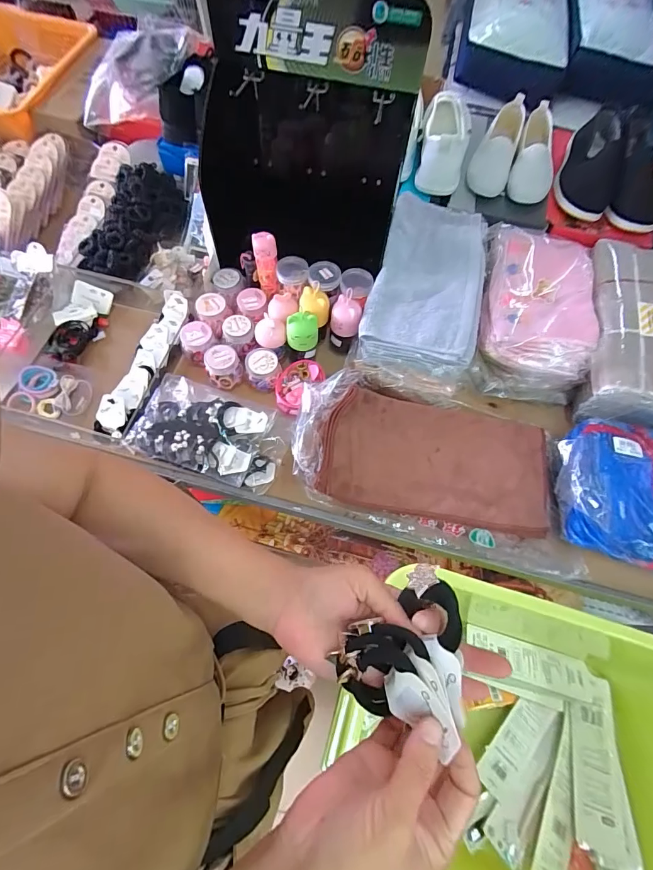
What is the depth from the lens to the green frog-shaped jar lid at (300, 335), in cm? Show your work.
Opposite edges: (304, 312), (304, 353)
Actual size across the view ≈ 6.8 cm
Size in pixels = 353 - 312 = 41 px
Focal length ≈ 390 px
Depth = focal length * actual size / size in pixels = 390 * 6.8 / 41 = 64.7 cm
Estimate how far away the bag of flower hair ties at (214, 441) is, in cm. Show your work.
Opposite edges: (142, 409), (281, 461)
Actual size across the view ≈ 23.2 cm
Size in pixels = sqrt((281 - 142)^2 + (461 - 409)^2) = 148 px
Depth = focal length * actual size / size in pixels = 390 * 23.2 / 148 = 61.1 cm
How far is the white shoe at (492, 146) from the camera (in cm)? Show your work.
Opposite edges: (518, 93), (487, 198)
Actual size across the view ≈ 21.3 cm
Size in pixels = sqrt((518 - 487)^2 + (198 - 93)^2) = 109 px
Depth = focal length * actual size / size in pixels = 390 * 21.3 / 109 = 76.2 cm
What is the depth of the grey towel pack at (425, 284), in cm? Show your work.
Opposite edges: (456, 210), (401, 393)
Actual size across the view ≈ 33.6 cm
Size in pixels = sqrt((456 - 401)^2 + (393 - 210)^2) = 191 px
Depth = focal length * actual size / size in pixels = 390 * 33.6 / 191 = 68.6 cm
